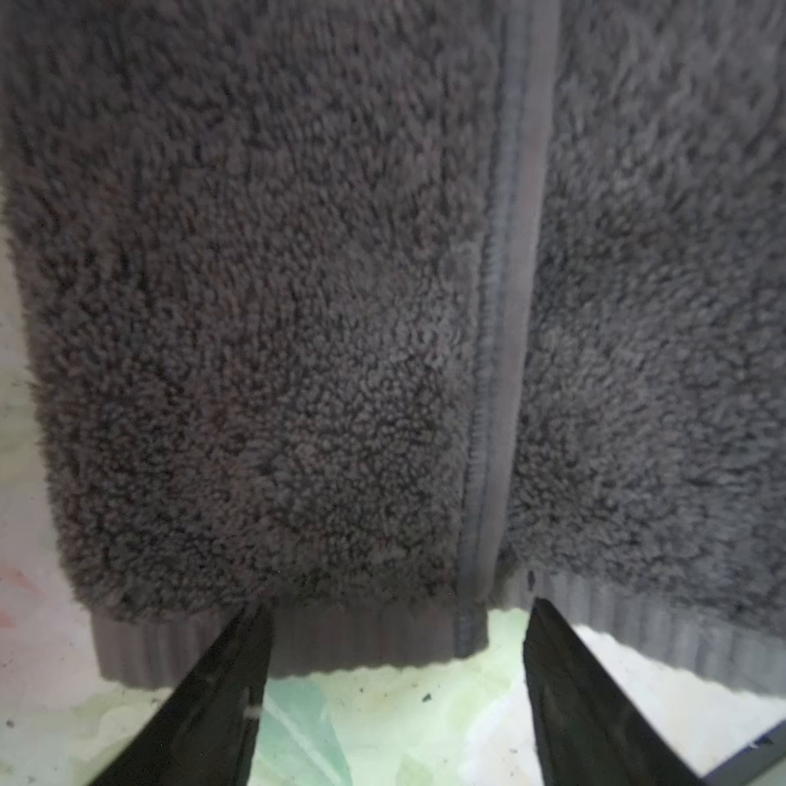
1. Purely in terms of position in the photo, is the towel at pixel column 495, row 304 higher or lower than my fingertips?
Higher.
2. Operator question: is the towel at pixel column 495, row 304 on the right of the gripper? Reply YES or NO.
YES.
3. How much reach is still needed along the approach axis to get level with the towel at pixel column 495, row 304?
Roughly 0.5 inches.
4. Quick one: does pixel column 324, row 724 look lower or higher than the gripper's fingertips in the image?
Lower.
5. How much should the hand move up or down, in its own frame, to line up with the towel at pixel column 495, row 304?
Up 2.5 inches.
